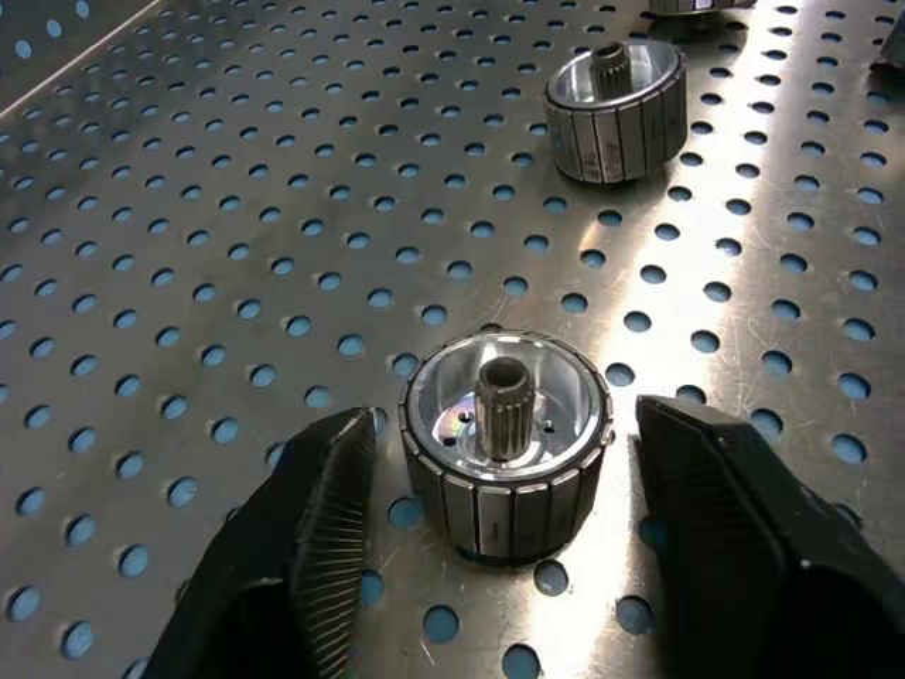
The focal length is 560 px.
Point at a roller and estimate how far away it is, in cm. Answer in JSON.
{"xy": [508, 440], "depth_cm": 8.9}
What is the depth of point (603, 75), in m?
0.142
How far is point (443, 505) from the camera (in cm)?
9.3
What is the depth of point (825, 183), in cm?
15.1
